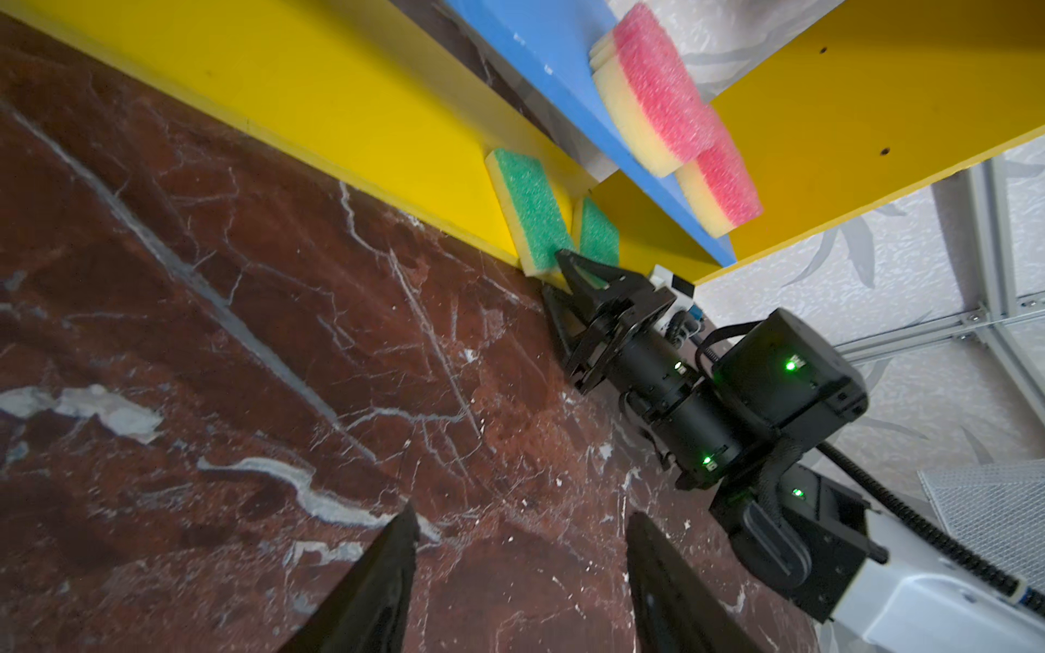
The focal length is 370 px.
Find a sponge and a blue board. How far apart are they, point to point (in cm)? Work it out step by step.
Sponge: pixel (528, 202), depth ≈ 34.9 cm
Blue board: pixel (542, 35), depth ≈ 20.5 cm
Gap across the image ≈ 4.3 cm
Depth gap = 34.9 - 20.5 = 14.4 cm
Total distance = √(gap across the image² + depth gap²) = √(4.3² + 14.4²) = 15.0 cm
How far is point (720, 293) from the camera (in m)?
0.742
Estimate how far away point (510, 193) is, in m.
0.340
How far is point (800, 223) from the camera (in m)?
0.337
